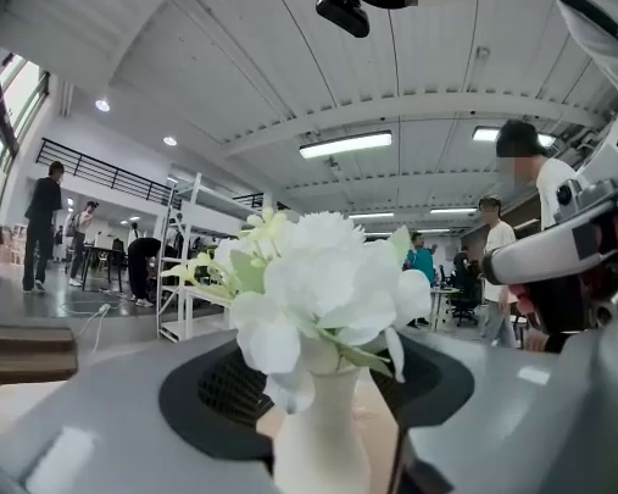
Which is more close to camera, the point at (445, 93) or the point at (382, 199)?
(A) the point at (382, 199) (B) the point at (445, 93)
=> (B) the point at (445, 93)
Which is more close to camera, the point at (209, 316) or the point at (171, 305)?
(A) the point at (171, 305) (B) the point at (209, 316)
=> (A) the point at (171, 305)
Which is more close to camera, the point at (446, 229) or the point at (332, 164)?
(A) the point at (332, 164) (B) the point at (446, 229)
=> (A) the point at (332, 164)
